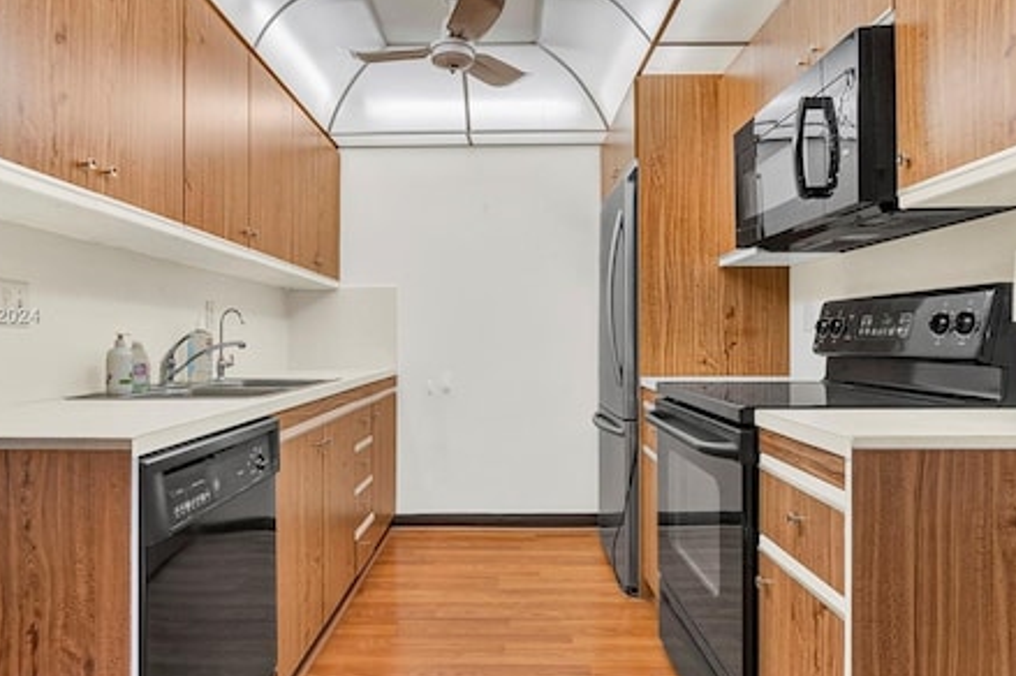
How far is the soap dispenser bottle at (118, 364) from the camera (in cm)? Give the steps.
Edges: (120, 333), (118, 395)
Physical size ~ 18.5 cm
Apparent size = sqrt((120 - 118)**2 + (395 - 333)**2) = 62 px
Focal length ~ 840 px
Depth = focal length * physical size / apparent size = 840 * 18.5 / 62 = 250.6 cm
